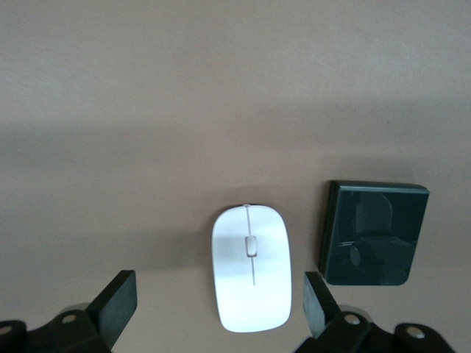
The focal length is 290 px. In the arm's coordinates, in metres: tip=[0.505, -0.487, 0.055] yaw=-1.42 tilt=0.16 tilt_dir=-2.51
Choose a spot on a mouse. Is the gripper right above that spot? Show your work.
Mouse: at (251, 245)
Going straight down, the gripper lands at: (219, 252)
Offset right in the picture: about 0.023 m
Offset up in the picture: about 0.006 m
Picture right, in the arm's axes = (cos(yaw), sin(yaw)) = (cos(-1.42), sin(-1.42)) = (0.150, -0.989)
Picture up, in the arm's axes = (-sin(yaw), cos(yaw)) = (0.989, 0.150)
Move = offset right * picture right + offset up * picture up = 0.023 * (0.150, -0.989) + 0.006 * (0.989, 0.150) = (0.009, -0.022) m
Goal = tip + move = (0.505, -0.487) + (0.009, -0.022) = (0.514, -0.509) m
Length of the move = sqrt(0.009^2 + (-0.022)^2) = 0.024 m
Lined up (within 0.02 m)? 0.024 >= 0.02, so no
